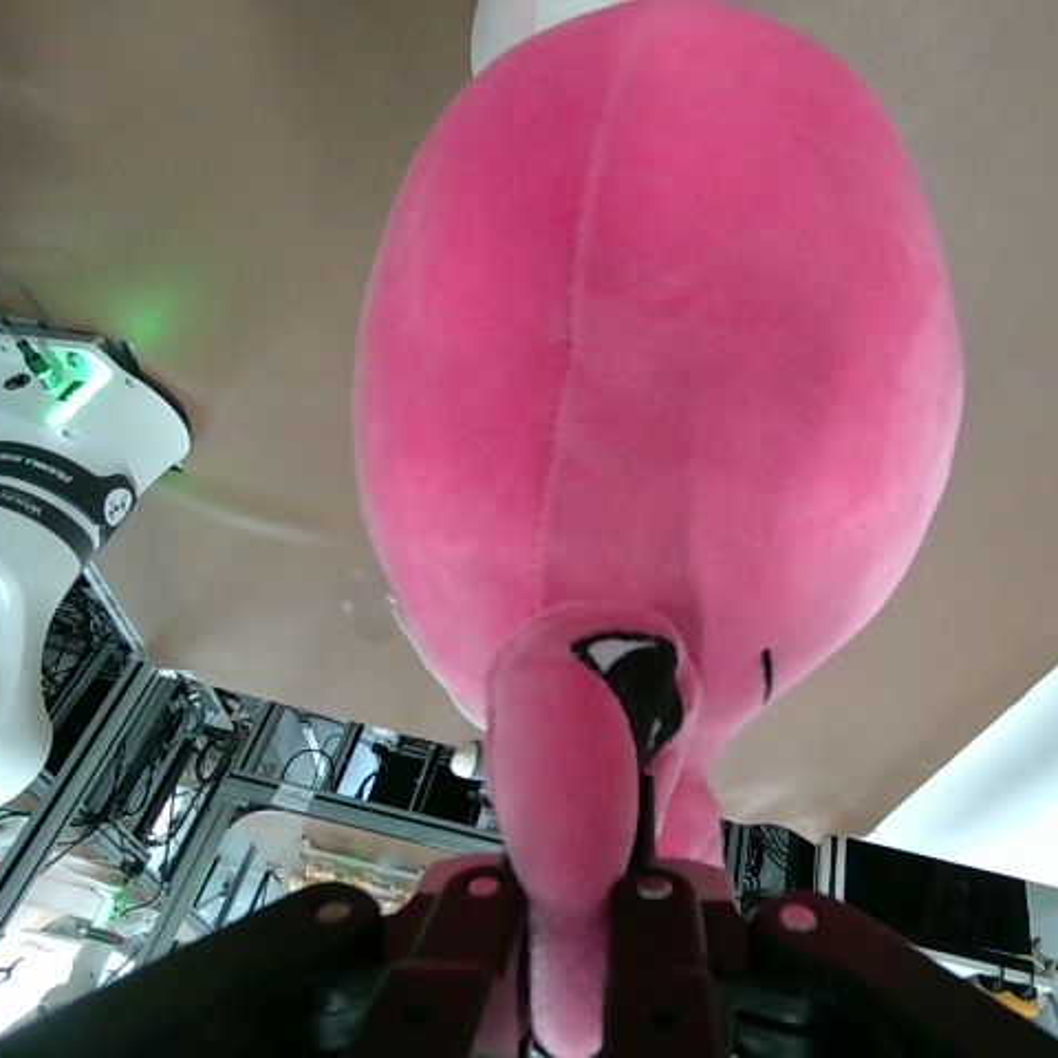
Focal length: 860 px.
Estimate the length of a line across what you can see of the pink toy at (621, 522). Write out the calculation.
Real size ≈ 12.3 cm
Edge pixels: (397, 597), (958, 412)
Size in the image = √((958 - 397)² + (597 - 412)²) = 591 px
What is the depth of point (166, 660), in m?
1.393
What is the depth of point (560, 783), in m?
0.123
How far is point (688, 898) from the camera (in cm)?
11.6
